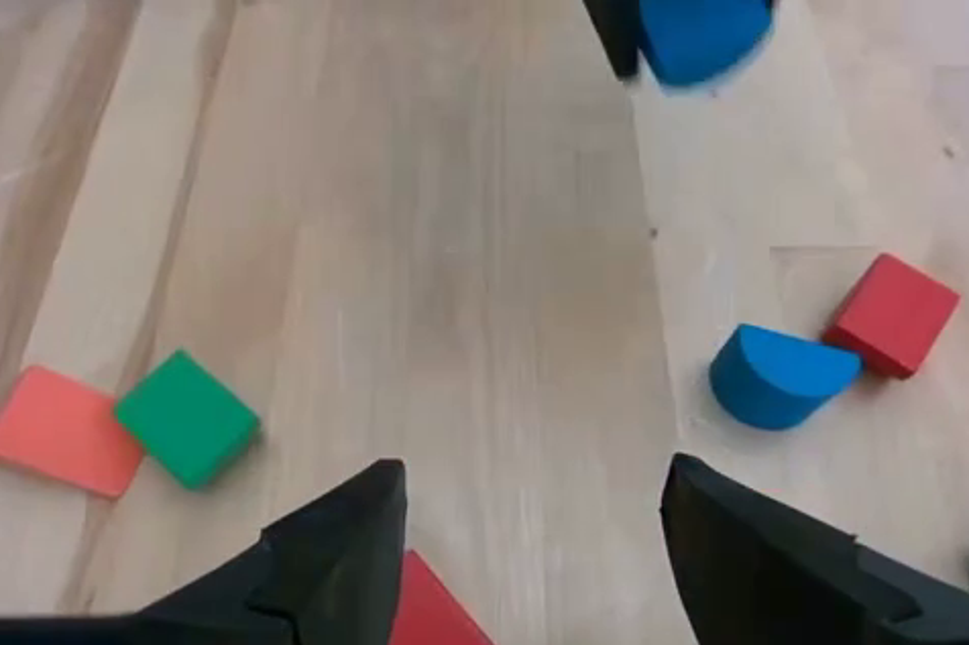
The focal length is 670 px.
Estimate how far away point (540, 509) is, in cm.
21.6
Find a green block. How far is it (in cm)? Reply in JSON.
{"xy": [186, 416], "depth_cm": 20.7}
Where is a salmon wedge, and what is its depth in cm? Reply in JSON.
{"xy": [60, 430], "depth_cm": 20.6}
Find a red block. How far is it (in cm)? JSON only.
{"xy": [428, 641], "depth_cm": 17.9}
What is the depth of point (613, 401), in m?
0.232
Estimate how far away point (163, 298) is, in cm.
25.1
